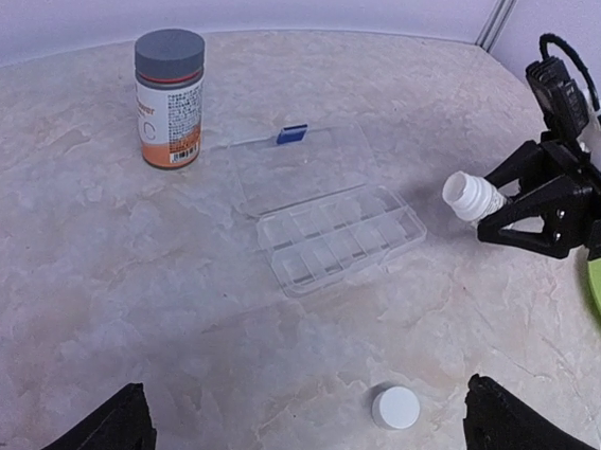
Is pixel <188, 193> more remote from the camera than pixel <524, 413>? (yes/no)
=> yes
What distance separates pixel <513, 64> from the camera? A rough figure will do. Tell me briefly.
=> 28 inches.
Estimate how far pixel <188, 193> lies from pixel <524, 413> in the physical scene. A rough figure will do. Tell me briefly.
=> Best guess: 11 inches.
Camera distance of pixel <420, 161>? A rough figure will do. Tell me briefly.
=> I'd say 15 inches.
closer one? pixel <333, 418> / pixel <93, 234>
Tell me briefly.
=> It looks like pixel <333, 418> is nearer.
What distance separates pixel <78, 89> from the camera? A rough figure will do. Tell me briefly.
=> Pixel <78, 89> sits about 14 inches away.
